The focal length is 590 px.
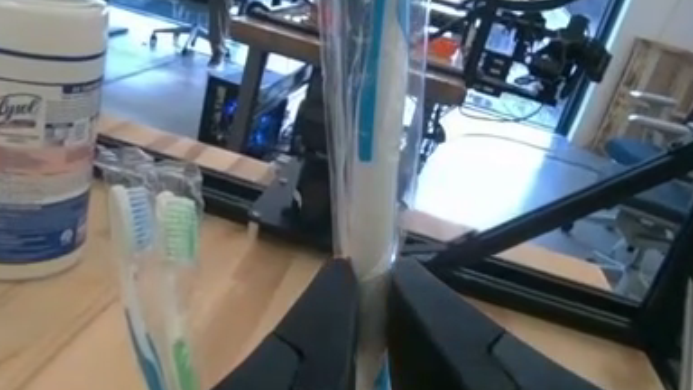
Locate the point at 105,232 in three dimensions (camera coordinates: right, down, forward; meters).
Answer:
(-0.228, 0.035, 0.542)

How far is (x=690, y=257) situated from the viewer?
575 mm

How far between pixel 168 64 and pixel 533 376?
443.8 cm

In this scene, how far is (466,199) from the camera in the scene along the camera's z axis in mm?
3242

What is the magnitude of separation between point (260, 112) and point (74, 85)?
1833 mm

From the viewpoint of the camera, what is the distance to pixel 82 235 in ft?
1.57

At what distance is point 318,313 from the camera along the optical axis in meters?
0.08

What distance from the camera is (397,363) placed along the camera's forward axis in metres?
0.09

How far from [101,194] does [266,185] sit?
18.5 centimetres

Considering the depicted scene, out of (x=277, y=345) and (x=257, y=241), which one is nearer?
(x=277, y=345)

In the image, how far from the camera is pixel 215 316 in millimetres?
477

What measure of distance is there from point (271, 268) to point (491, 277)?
23.9 cm

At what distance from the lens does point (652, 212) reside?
2335mm

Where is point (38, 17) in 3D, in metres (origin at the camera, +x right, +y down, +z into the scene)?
(-0.203, -0.117, 0.371)

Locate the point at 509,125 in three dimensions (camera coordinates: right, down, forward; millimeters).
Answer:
(1300, -558, 4734)

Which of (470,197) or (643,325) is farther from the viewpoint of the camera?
(470,197)

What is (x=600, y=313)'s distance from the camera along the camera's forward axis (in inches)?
24.63

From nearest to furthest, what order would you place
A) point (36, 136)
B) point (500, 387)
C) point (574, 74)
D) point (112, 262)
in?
point (500, 387)
point (36, 136)
point (112, 262)
point (574, 74)

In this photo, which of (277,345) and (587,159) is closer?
(277,345)

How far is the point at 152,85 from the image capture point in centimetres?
364.9

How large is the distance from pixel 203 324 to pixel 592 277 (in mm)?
483

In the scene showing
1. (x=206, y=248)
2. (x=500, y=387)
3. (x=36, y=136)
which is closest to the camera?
(x=500, y=387)

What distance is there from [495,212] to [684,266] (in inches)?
103.21
